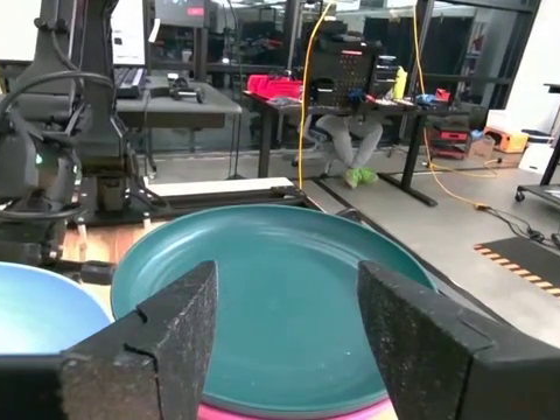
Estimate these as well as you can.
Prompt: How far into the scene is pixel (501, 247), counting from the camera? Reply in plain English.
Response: The depth at pixel (501, 247) is 274 cm.

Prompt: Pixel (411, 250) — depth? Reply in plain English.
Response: The distance between the lens and pixel (411, 250) is 257 cm.

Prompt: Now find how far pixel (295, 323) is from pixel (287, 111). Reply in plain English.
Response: Pixel (287, 111) and pixel (295, 323) are 239 cm apart.

